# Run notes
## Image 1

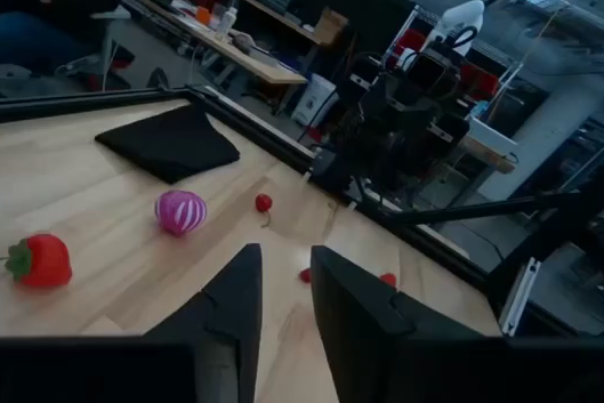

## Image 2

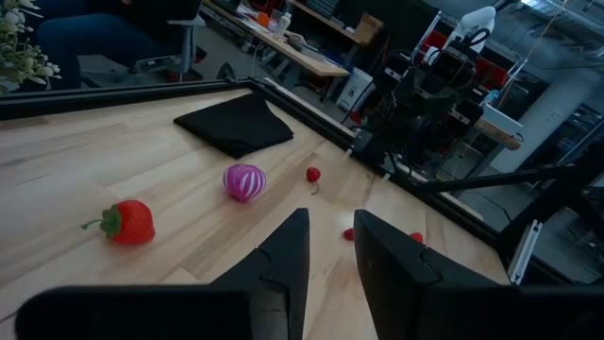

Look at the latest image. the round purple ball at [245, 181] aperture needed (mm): 51
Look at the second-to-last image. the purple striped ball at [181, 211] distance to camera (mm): 379
